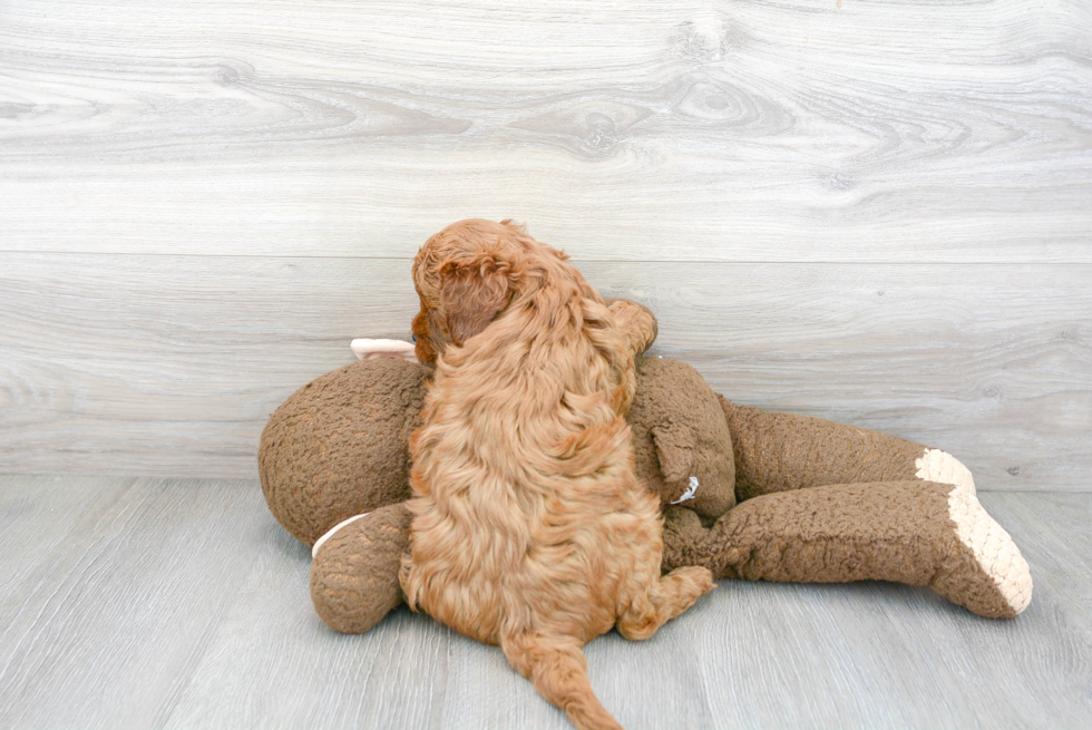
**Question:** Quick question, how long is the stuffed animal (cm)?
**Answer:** roughly 58.0 cm

